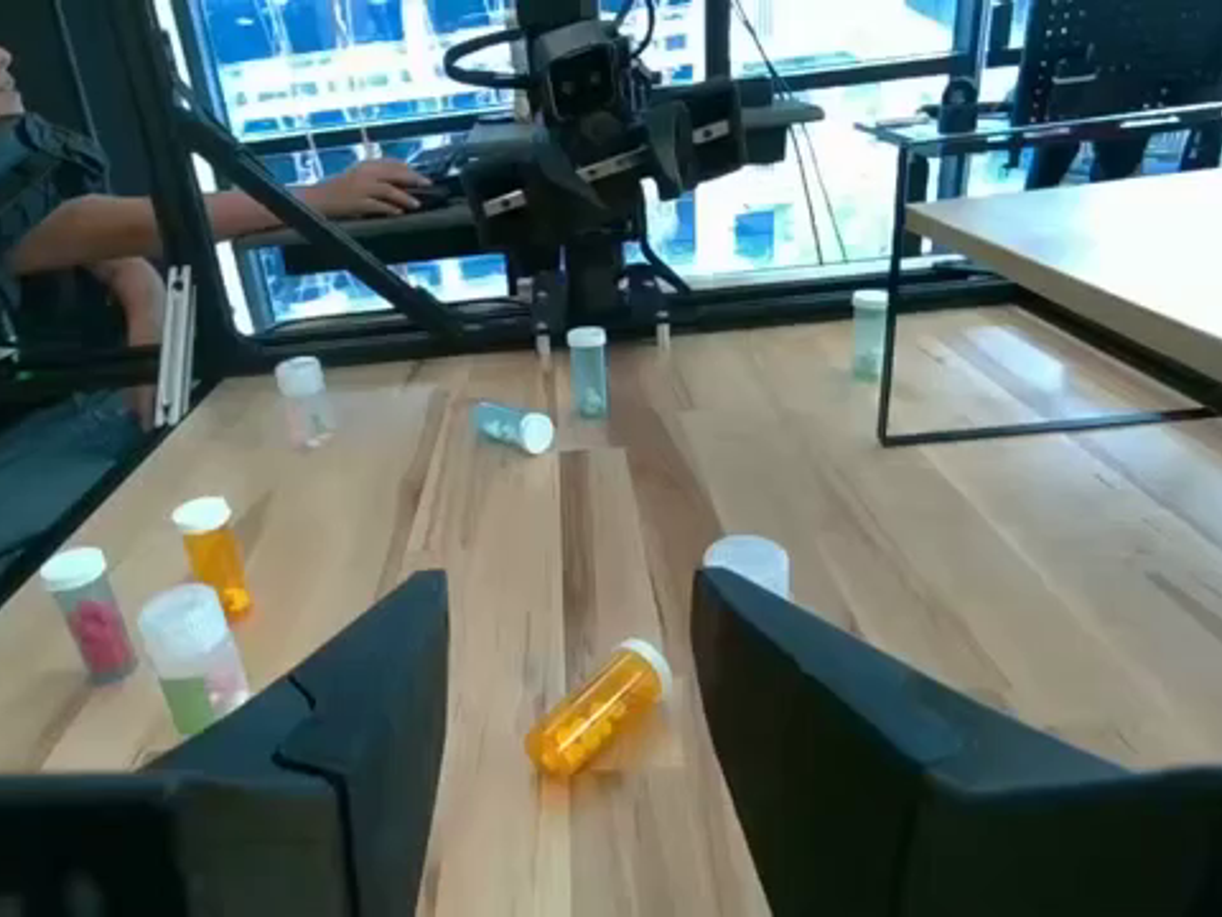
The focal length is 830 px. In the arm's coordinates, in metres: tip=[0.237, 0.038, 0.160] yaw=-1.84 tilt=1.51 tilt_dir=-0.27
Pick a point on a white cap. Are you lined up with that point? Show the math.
White cap: pixel (77, 564)
Spot straight below the gripper: below the image
Offset right in the image: about -0.216 m
Offset up in the image: about 0.227 m
Image right, in the arm's axes = (cos(yaw), sin(yaw)) = (cos(-1.84), sin(-1.84)) = (-0.266, -0.964)
Image up, in the arm's axes = (-sin(yaw), cos(yaw)) = (0.964, -0.266)
Move = offset right * image right + offset up * image up = -0.216 * (-0.266, -0.964) + 0.227 * (0.964, -0.266) = (0.276, 0.148) m
Target = tip + move = (0.237, 0.038) + (0.276, 0.148) = (0.513, 0.186) m
Distance to move = sqrt(0.276^2 + 0.148^2) = 0.313 m
Lined up (within 0.02 m)? 0.313 >= 0.02, so no
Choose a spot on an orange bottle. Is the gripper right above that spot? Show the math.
Orange bottle: pixel (604, 709)
Spot straight below the gripper: below the image
Offset right in the image: about 0.011 m
Offset up in the image: about 0.160 m
Image right, in the arm's axes = (cos(yaw), sin(yaw)) = (cos(-1.84), sin(-1.84)) = (-0.266, -0.964)
Image up, in the arm's axes = (-sin(yaw), cos(yaw)) = (0.964, -0.266)
Move = offset right * image right + offset up * image up = 0.011 * (-0.266, -0.964) + 0.160 * (0.964, -0.266) = (0.151, -0.053) m
Target = tip + move = (0.237, 0.038) + (0.151, -0.053) = (0.388, -0.015) m
Distance to move = sqrt(0.151^2 + (-0.053)^2) = 0.160 m
Lined up (within 0.02 m)? 0.160 >= 0.02, so no
